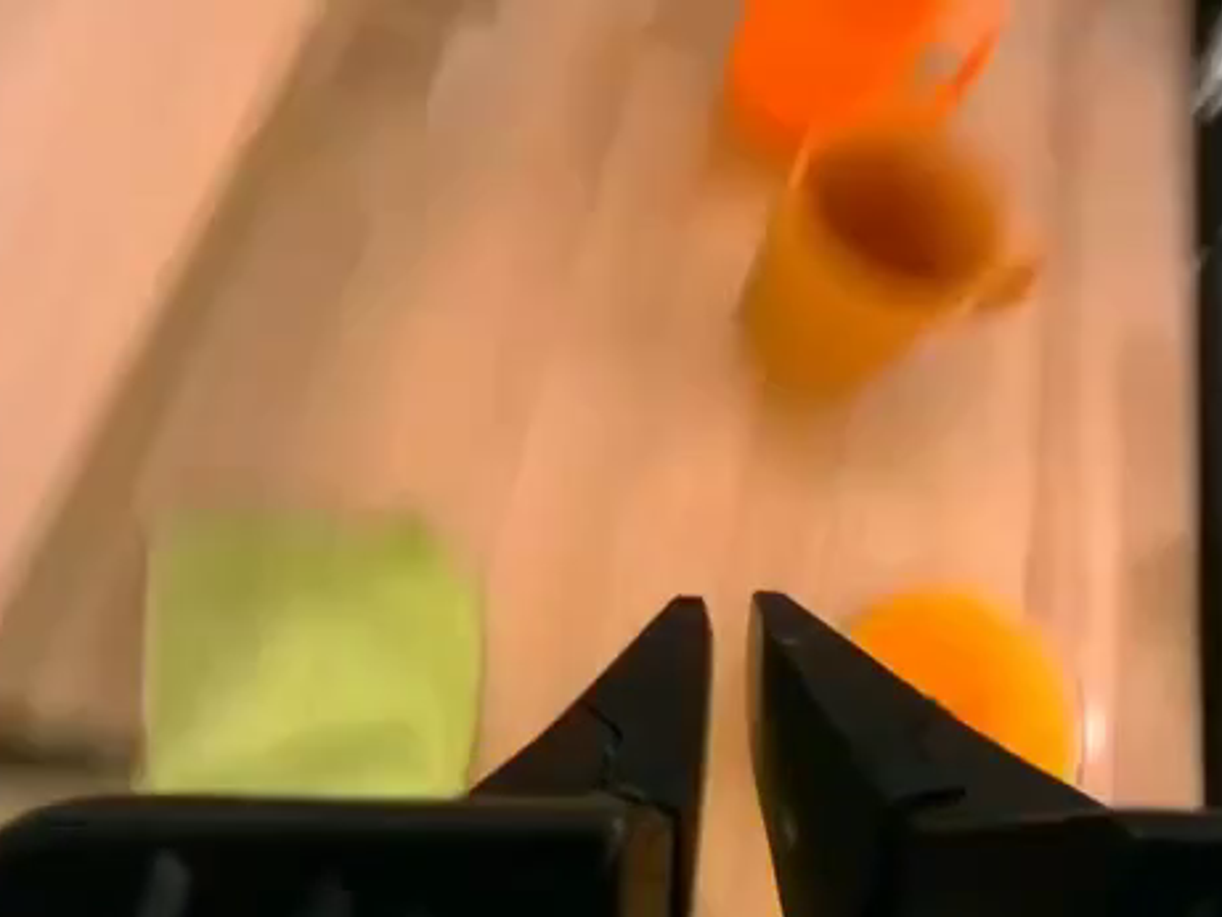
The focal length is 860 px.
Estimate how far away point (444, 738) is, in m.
0.285
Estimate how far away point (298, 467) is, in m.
0.342
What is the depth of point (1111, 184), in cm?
48.7
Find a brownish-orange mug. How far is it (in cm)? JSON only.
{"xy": [878, 239], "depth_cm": 38.9}
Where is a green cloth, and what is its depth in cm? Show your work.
Position in the image: (308, 650)
Endpoints: (143, 650), (483, 656)
Span in pixels = √((483 - 143)² + (656 - 650)²) = 340 px
Real span ≈ 11.1 cm
Depth = focal length · real span / span in pixels = 860 · 11.1 / 340 = 28.1 cm
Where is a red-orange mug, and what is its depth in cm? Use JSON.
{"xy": [852, 54], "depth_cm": 38.9}
